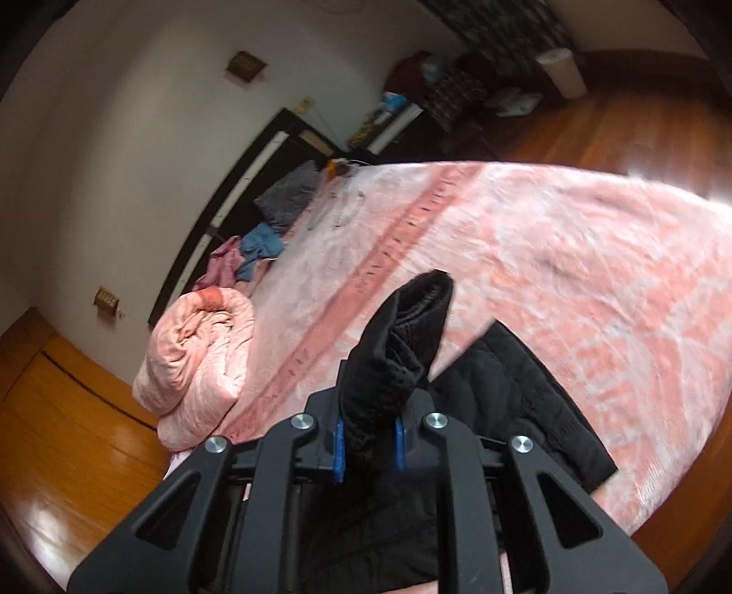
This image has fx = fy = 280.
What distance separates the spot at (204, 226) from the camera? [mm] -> 1690
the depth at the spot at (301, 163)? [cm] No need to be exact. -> 169
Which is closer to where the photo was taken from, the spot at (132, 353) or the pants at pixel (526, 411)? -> pants at pixel (526, 411)
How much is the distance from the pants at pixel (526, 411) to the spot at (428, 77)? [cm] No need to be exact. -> 194
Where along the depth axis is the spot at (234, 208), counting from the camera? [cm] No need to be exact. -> 169
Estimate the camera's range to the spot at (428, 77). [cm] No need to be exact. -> 137
